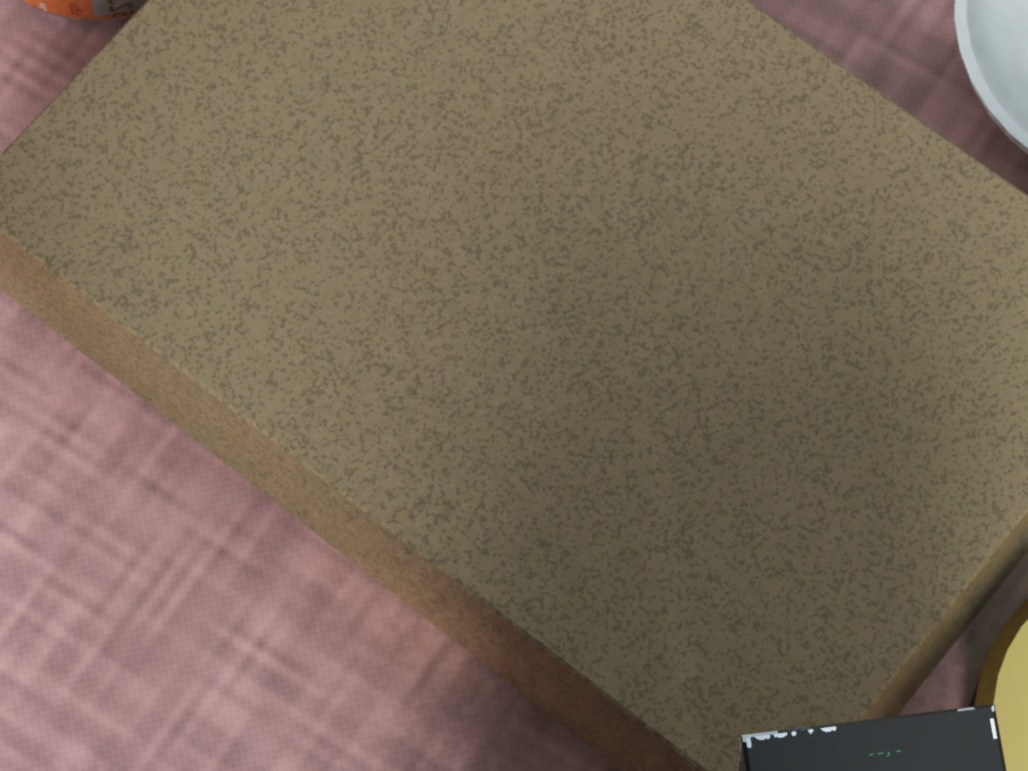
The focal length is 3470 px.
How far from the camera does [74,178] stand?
2.793ft

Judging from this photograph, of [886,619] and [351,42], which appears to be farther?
[351,42]

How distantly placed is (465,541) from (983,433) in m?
0.125

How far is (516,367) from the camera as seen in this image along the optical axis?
83.0 cm

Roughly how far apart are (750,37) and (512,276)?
0.087 m

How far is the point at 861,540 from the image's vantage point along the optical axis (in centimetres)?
81.2

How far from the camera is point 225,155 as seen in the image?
2.798 feet

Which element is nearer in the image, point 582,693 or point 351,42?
point 582,693

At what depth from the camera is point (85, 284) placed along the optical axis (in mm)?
841

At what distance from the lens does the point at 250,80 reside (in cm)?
86.0

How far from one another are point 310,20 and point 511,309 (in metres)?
0.094

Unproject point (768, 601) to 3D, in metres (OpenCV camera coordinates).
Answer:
(0.059, 0.050, 0.807)

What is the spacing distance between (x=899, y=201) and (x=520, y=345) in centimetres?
10.0

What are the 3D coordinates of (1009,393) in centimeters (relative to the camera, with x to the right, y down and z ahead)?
(11.8, 0.2, 82.5)

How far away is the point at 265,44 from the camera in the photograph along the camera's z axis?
864 mm

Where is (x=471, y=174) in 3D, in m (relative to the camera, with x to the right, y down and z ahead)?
(-0.010, -0.052, 0.849)

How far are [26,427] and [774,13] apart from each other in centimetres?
22.6

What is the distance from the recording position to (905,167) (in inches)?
33.36

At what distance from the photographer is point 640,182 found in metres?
0.847

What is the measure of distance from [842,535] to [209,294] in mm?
163
